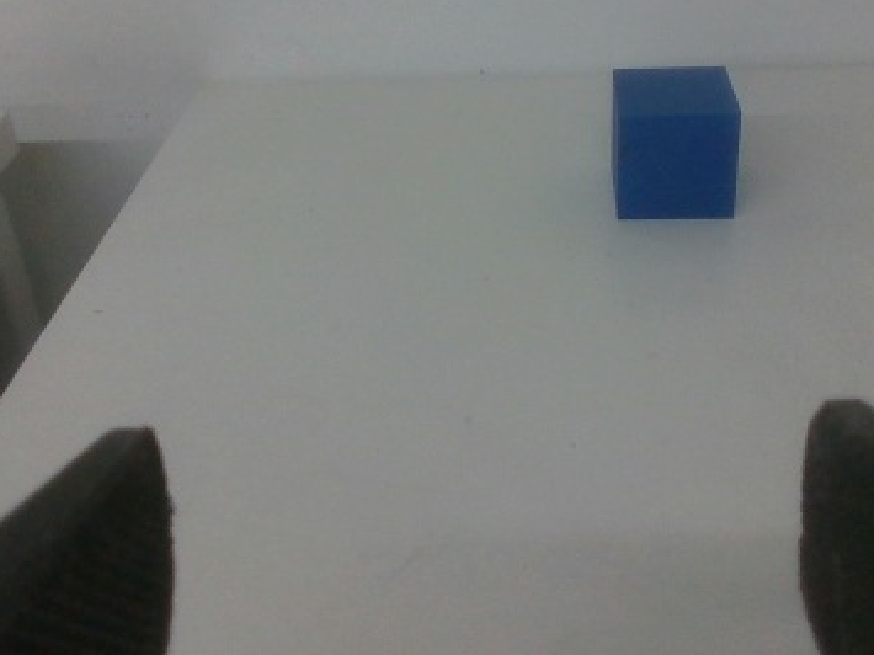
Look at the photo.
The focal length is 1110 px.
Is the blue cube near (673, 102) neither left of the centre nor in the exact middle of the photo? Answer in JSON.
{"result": "yes"}
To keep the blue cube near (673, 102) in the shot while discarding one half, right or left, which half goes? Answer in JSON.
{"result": "left"}
